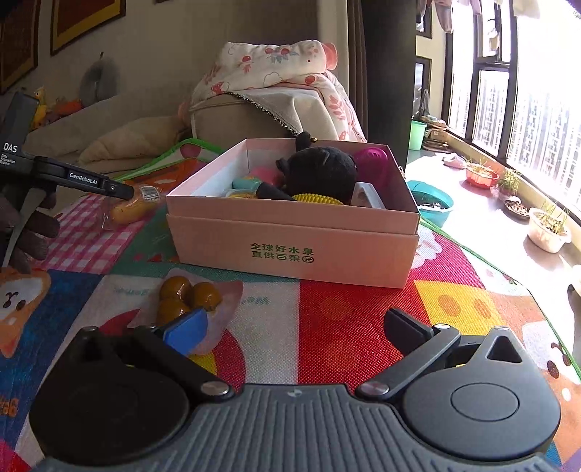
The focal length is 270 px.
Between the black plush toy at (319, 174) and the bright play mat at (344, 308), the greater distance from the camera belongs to the black plush toy.
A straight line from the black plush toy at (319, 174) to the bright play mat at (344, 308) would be 15 cm long.
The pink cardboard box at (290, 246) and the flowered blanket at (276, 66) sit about 45 cm from each other.
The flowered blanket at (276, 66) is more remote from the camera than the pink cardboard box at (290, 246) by 26 cm.
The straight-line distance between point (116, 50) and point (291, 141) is 149 cm.
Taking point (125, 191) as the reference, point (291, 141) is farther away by 8 cm.
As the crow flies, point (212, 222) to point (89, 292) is 15 cm.
